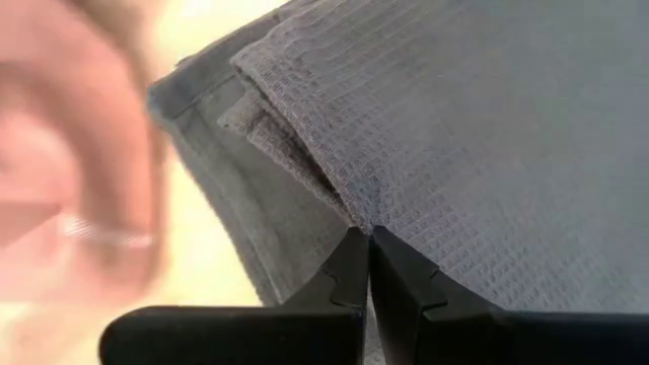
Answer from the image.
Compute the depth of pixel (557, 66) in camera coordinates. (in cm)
about 13.3 centimeters
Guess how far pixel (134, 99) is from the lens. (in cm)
about 16.2 centimeters
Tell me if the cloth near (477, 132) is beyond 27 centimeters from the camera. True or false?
false
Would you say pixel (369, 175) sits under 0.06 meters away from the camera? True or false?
false
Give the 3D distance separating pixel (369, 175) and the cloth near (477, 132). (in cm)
about 4.9 centimeters
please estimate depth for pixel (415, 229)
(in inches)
about 4.7 inches
